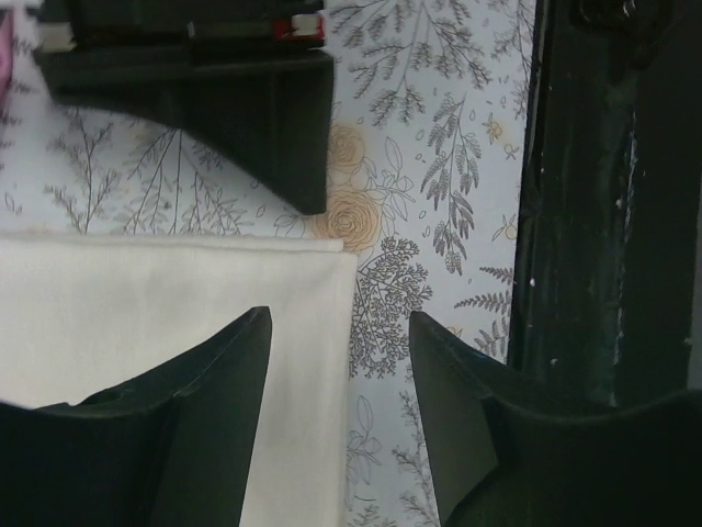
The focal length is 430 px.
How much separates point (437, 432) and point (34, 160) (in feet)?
0.774

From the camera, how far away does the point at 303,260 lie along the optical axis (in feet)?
0.789

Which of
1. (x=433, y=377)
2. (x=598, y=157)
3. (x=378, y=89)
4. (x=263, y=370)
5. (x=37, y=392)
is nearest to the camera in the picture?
(x=433, y=377)

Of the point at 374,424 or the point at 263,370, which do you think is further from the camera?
the point at 374,424

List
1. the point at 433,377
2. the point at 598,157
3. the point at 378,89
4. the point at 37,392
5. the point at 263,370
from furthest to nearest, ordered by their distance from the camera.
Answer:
the point at 598,157 → the point at 378,89 → the point at 37,392 → the point at 263,370 → the point at 433,377

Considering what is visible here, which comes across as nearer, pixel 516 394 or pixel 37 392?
pixel 516 394

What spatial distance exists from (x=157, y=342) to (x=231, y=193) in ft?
0.291

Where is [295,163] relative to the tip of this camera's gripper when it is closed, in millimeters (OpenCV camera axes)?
(-20, -66, 48)

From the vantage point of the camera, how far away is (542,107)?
27.3cm

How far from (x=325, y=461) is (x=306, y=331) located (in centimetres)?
7.4

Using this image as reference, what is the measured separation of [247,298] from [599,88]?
10.37 inches

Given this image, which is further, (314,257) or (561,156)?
(561,156)

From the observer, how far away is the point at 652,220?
0.283 metres

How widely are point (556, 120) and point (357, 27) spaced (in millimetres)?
139

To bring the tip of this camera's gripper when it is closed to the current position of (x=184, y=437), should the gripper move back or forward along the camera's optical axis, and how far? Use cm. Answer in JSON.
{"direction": "back", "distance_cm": 7.7}

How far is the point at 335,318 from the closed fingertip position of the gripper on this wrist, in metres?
0.094

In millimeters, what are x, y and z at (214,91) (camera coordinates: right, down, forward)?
(-49, -68, 165)

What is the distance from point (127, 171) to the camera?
22.8 centimetres

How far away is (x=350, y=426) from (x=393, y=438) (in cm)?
2.6

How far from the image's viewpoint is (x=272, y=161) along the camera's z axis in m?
0.193

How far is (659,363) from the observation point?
278mm

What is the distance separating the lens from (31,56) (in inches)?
8.74

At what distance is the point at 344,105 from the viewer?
9.85 inches

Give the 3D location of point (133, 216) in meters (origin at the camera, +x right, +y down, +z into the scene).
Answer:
(-0.111, -0.027, 0.227)

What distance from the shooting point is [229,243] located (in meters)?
0.235

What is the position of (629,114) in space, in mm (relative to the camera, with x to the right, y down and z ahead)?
(191, -102, 284)

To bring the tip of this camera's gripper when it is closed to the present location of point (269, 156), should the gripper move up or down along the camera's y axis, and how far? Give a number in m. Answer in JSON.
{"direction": "up", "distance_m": 0.067}
